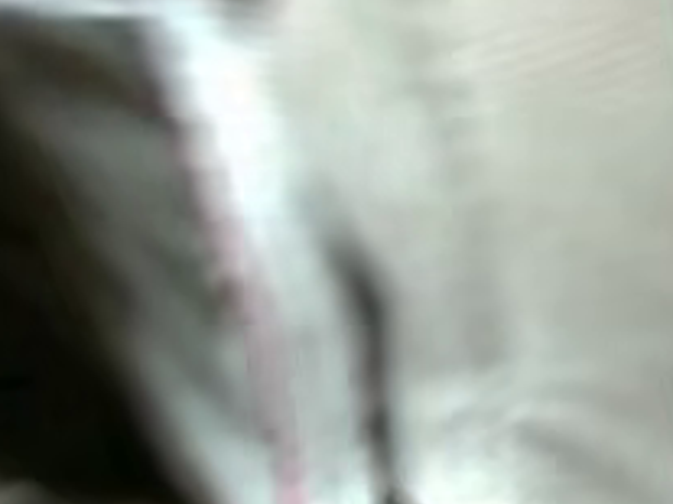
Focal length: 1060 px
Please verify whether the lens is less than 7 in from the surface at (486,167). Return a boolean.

true

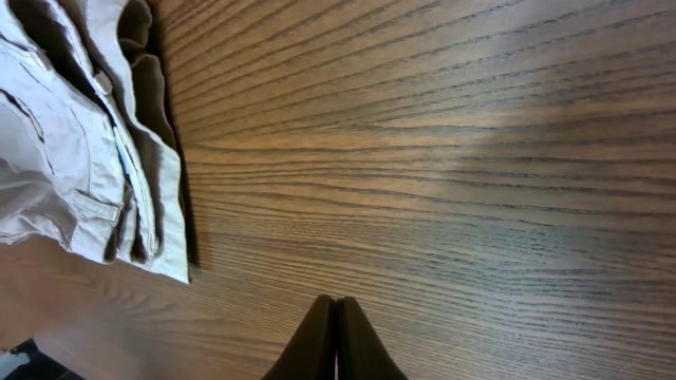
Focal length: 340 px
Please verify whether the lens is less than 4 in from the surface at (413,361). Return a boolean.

false

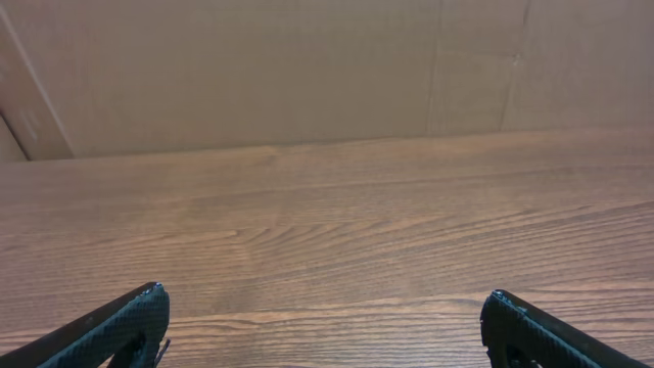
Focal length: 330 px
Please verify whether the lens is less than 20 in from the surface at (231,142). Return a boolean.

false

